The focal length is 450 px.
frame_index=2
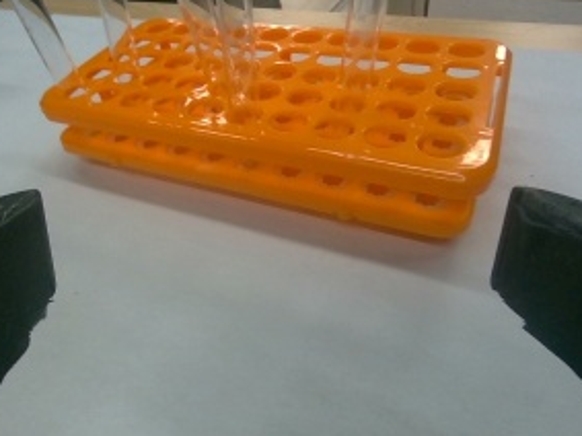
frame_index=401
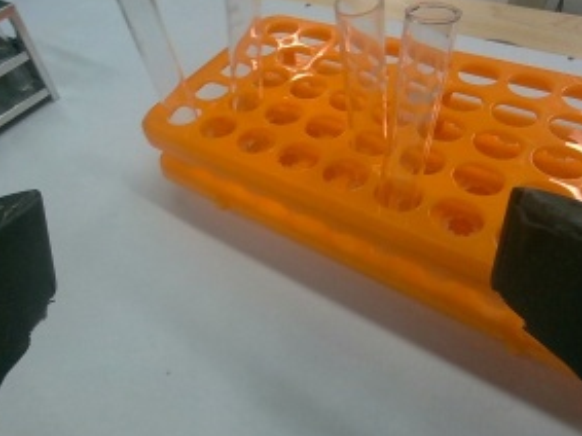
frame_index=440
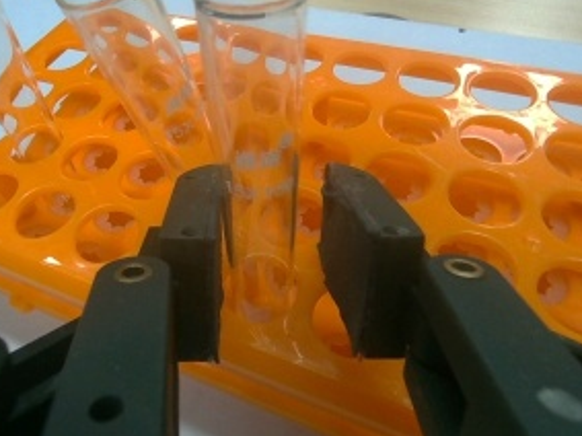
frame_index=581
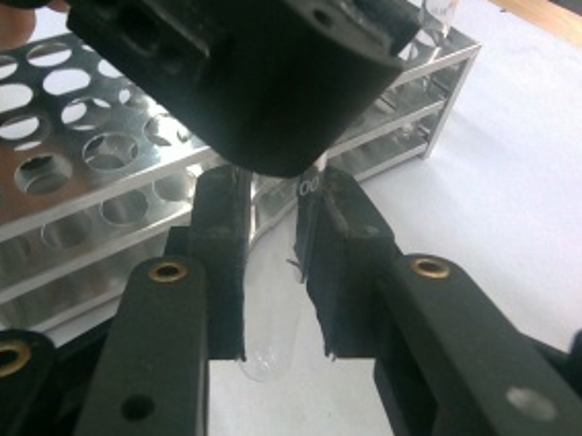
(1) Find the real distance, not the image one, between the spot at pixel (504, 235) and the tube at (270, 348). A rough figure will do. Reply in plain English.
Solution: They're about 18 cm apart.
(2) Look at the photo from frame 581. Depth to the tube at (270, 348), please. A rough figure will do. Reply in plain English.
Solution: Roughly 11 cm.
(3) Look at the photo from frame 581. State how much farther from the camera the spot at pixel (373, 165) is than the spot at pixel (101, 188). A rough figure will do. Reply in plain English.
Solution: by 11 cm
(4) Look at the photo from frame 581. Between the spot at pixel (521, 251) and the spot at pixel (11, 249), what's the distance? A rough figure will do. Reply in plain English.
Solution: Around 23 cm.
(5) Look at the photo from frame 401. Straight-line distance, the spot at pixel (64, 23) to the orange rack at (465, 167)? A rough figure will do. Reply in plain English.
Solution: roughly 40 cm
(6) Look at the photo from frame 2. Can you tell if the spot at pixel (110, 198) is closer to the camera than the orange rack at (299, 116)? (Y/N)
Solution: N.
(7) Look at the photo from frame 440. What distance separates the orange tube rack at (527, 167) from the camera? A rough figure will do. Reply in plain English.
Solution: I'd estimate 13 cm.
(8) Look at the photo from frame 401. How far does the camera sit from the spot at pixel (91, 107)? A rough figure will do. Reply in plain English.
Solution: 31 cm.
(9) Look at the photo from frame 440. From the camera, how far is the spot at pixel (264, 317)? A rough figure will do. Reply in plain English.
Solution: Close to 11 cm.
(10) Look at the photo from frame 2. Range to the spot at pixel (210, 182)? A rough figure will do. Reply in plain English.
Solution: 24 cm or so.
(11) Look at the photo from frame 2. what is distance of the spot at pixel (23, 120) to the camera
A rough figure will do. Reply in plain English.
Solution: Close to 32 cm.
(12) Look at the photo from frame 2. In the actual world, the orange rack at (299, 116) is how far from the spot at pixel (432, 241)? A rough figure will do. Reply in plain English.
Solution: About 9 cm.
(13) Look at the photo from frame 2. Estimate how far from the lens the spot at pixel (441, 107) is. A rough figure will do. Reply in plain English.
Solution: Around 21 cm.
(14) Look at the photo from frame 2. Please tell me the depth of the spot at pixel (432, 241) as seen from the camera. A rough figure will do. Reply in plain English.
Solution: About 22 cm from the camera.
